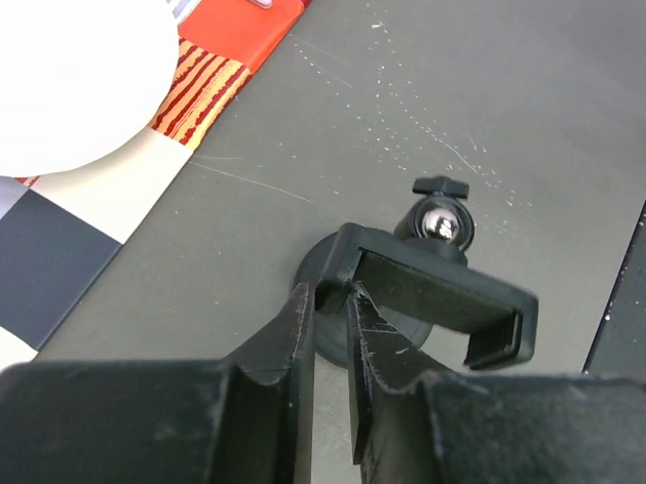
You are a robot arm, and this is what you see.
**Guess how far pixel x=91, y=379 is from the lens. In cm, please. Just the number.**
3.4

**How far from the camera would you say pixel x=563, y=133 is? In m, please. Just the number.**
0.384

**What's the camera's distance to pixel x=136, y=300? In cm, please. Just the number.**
30.1

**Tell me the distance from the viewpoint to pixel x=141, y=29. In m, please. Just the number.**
0.331

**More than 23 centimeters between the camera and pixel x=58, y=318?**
yes

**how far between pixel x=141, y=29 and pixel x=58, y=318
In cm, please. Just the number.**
23.9

